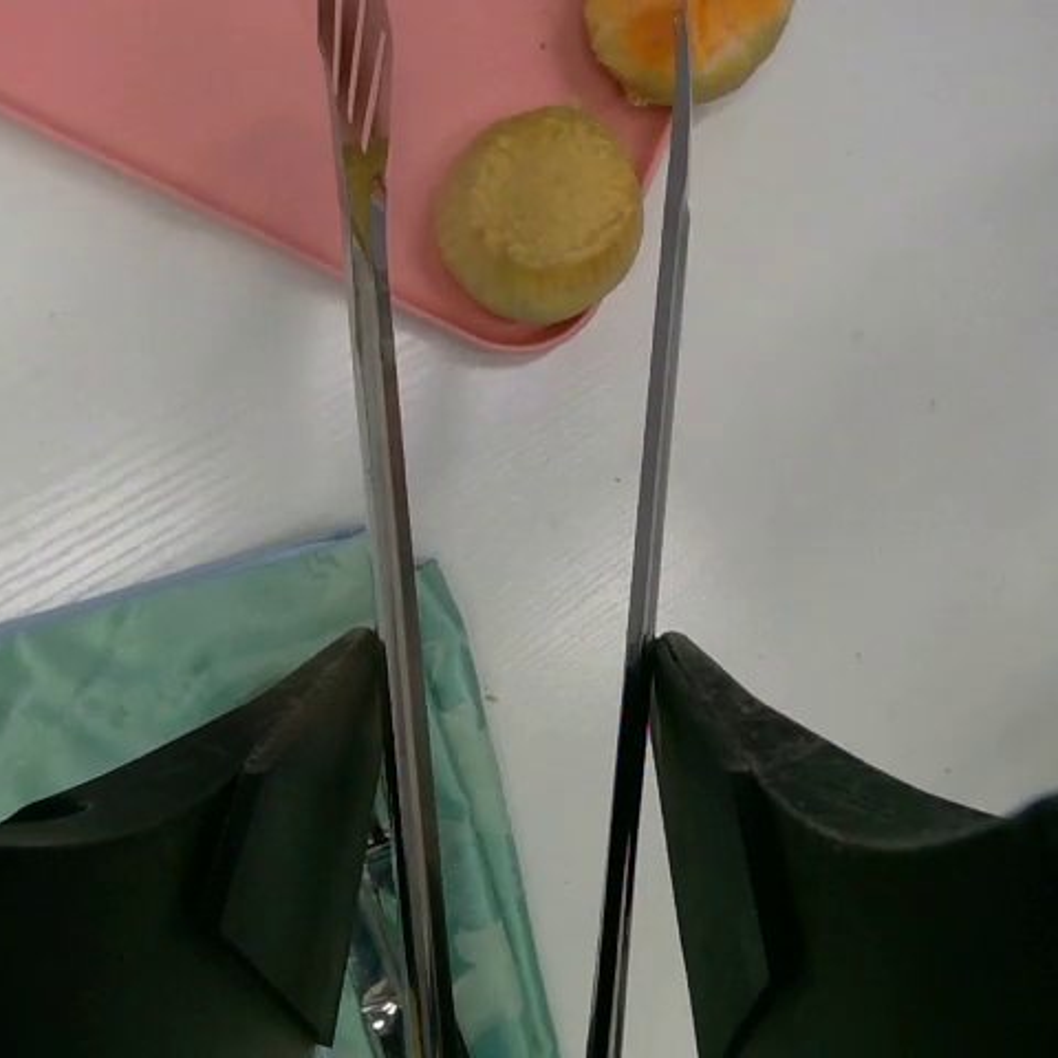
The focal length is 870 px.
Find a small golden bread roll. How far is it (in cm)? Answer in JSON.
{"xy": [726, 67], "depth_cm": 26.2}
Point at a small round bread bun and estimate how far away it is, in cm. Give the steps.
Position in the image: (538, 210)
Edges: (466, 292), (618, 139)
Apparent size = √((618 − 466)² + (292 − 139)²) = 216 px
True size ≈ 6.5 cm
Depth = focal length × true size / apparent size = 870 × 6.5 / 216 = 26.2 cm
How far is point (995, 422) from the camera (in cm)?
35.7
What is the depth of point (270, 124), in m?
0.26
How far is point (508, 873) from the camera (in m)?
0.30
